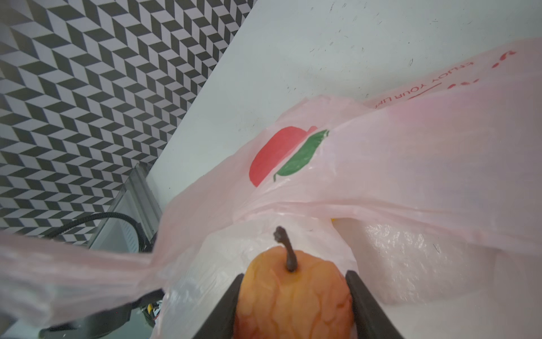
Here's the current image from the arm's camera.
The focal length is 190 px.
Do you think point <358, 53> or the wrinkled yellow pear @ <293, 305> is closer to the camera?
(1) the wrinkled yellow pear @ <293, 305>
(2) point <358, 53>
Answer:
1
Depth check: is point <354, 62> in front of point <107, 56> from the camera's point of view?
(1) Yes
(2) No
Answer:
1
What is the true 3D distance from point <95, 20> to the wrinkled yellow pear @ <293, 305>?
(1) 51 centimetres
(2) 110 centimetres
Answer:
1
